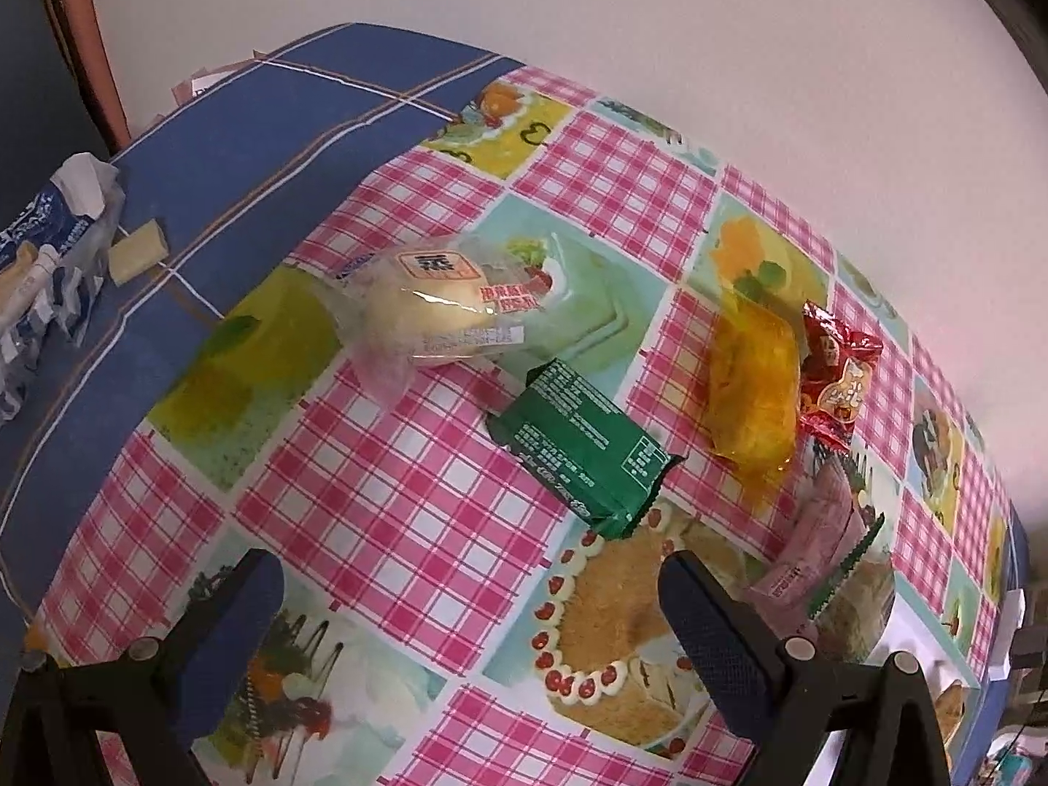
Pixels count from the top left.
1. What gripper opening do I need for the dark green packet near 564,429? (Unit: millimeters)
~45 millimeters.
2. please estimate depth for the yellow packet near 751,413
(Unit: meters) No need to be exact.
~0.18 meters.
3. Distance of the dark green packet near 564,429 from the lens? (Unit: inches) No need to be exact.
~7 inches.
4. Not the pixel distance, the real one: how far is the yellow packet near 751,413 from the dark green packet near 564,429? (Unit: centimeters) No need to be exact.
~9 centimeters.
